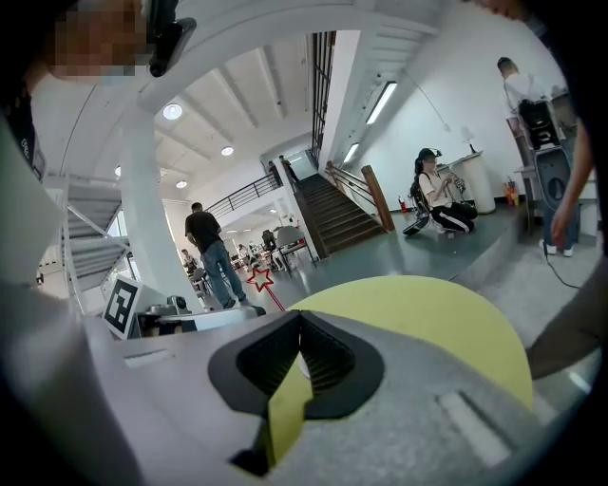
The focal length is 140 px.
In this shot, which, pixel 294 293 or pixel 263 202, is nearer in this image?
pixel 294 293

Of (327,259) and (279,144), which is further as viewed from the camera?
(279,144)

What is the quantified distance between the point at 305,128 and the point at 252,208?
182.75 inches

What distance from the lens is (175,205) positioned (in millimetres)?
5745

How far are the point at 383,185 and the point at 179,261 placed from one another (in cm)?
479.2

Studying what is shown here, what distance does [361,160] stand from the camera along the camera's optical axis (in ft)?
14.222

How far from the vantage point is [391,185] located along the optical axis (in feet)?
11.316

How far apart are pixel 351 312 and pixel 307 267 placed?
6.884 ft

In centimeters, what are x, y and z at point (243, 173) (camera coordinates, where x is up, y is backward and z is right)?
(315.9, -625.0, -288.7)

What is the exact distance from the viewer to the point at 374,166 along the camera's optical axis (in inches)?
148.64

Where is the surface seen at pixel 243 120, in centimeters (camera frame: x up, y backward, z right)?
(539.6, -510.7, -272.1)

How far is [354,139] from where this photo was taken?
3.587 metres

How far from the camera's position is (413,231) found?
5.551 feet

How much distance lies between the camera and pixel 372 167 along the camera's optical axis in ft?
12.835

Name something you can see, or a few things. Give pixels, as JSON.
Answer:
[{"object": "star", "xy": [259, 278]}]

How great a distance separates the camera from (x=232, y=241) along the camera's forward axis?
6834mm

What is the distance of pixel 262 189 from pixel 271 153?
6.548 ft

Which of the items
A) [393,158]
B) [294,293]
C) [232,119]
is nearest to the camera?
[294,293]
